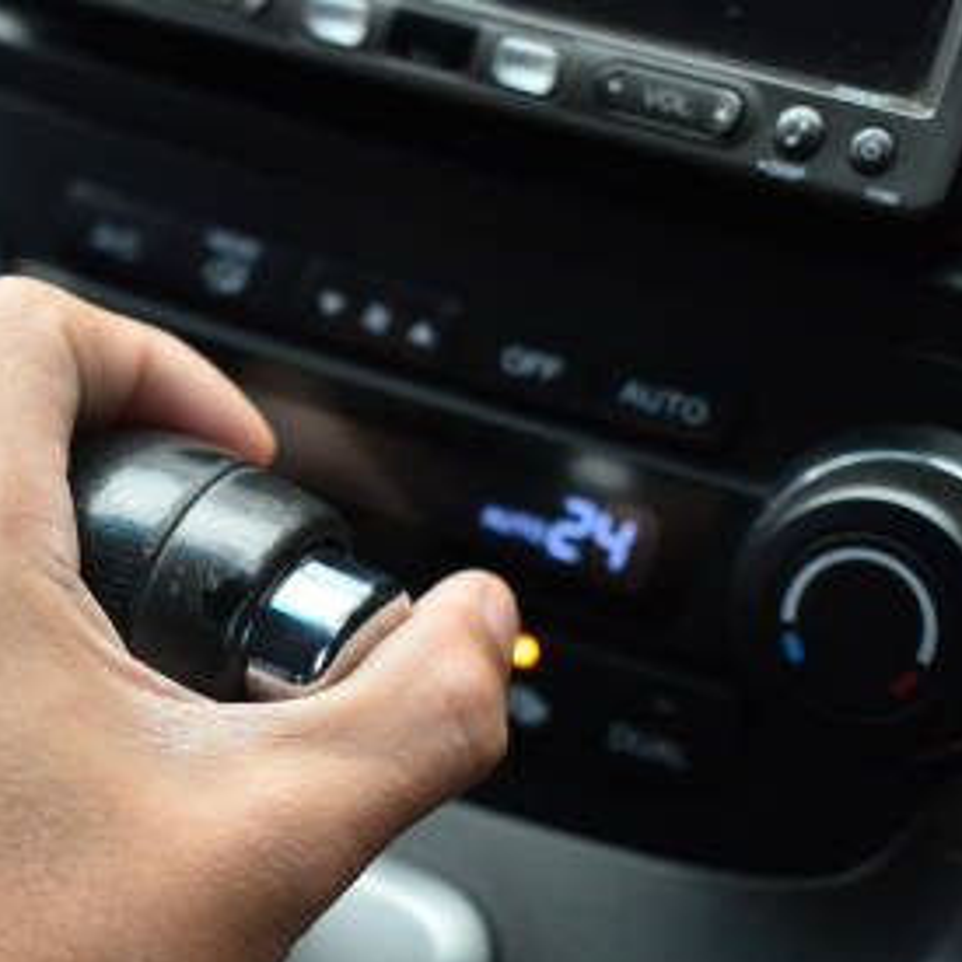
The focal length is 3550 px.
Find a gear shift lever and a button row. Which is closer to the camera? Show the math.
Gear shift lever: at (225, 568), depth ≈ 48.4 cm
Button row: at (393, 323), depth ≈ 56.7 cm
Comparison: 48.4 < 56.7
Closer to the camera: gear shift lever
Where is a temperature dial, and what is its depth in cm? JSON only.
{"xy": [911, 592], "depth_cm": 52.1}
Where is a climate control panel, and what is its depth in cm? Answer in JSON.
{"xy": [529, 474], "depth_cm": 56.5}
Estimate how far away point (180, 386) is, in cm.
51.8
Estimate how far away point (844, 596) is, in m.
0.525
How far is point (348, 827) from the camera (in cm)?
45.8
